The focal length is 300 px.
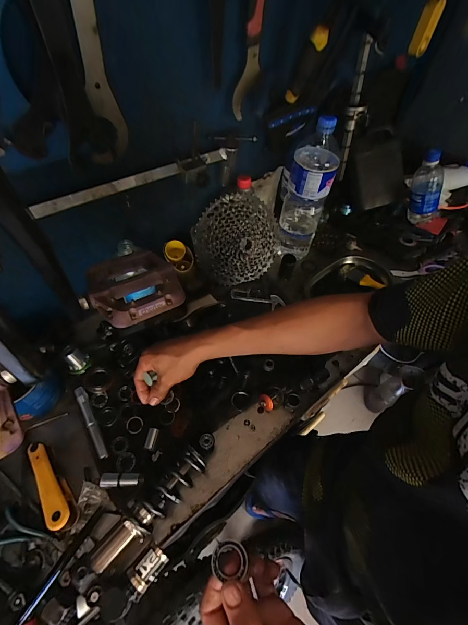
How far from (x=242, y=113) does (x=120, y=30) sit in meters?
0.218

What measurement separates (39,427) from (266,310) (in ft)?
1.548

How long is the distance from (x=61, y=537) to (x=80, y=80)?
58.8 centimetres

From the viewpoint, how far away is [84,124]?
38.9 cm

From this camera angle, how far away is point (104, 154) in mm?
431

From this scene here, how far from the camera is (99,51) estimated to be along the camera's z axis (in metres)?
0.365

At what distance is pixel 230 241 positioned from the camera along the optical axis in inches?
24.51

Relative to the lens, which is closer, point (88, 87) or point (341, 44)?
point (88, 87)

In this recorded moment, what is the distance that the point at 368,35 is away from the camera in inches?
21.32

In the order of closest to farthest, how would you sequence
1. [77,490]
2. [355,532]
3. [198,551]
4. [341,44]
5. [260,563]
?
[260,563]
[355,532]
[77,490]
[341,44]
[198,551]

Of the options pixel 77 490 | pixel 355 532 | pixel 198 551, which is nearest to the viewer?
pixel 355 532

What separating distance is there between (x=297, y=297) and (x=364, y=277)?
161 mm

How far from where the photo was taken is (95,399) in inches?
20.70

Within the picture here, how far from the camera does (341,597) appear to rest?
353 mm

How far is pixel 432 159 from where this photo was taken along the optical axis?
2.145ft

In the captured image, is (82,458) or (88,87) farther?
(82,458)

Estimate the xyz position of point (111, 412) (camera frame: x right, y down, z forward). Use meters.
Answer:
(-0.211, 0.173, 0.516)

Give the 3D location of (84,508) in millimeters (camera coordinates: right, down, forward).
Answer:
(-215, 282, 431)

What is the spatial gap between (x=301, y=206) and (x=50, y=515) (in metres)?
0.739

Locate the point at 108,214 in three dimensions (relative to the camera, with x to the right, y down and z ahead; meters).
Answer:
(-0.213, -0.166, 0.508)

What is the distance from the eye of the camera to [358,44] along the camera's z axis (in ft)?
1.786

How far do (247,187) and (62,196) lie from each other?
1.185 feet
